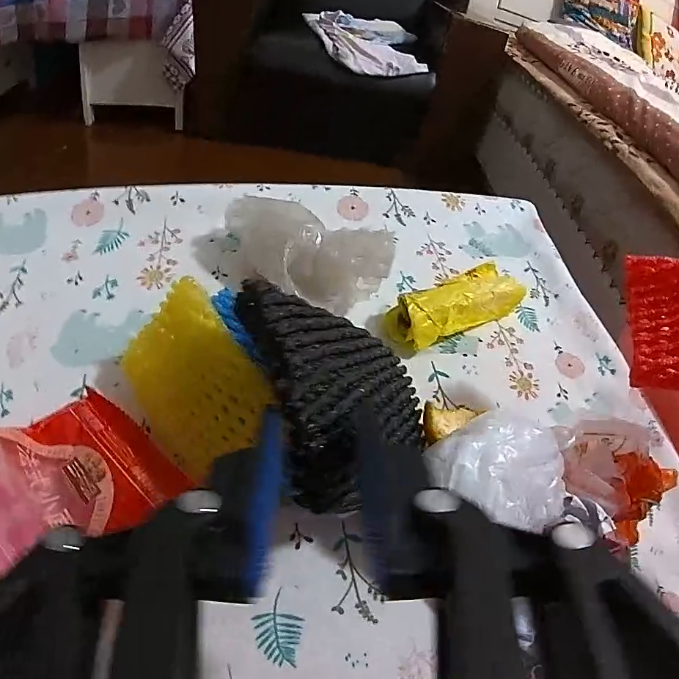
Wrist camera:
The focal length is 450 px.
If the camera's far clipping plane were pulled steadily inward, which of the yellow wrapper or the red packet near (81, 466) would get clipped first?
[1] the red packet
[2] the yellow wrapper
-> [2]
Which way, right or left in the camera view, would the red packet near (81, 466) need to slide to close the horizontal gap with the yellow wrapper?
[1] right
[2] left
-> [1]
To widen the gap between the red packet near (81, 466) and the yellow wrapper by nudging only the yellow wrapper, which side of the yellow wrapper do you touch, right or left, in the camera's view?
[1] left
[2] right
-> [1]
